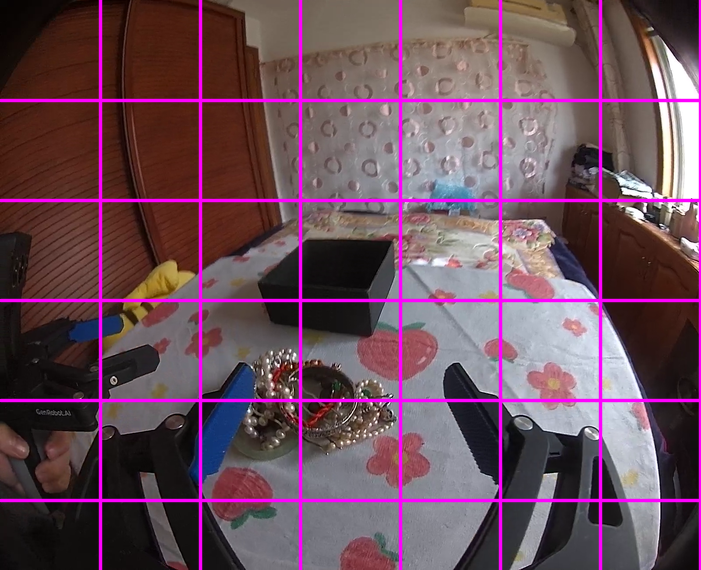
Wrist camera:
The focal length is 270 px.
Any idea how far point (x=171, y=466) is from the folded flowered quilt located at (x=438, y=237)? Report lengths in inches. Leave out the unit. 50.4
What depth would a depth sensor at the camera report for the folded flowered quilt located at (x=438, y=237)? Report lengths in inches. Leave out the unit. 47.1
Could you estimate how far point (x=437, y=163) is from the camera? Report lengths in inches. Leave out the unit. 72.0
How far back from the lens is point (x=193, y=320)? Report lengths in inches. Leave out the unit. 13.5
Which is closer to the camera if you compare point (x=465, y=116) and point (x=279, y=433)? point (x=279, y=433)
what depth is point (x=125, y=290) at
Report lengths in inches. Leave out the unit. 27.8
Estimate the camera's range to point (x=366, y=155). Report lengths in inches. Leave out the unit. 76.4
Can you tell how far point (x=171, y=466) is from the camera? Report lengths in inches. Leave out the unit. 1.9
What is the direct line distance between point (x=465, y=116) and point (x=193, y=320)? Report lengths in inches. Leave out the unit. 83.0
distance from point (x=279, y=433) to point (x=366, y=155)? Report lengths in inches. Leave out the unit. 84.6
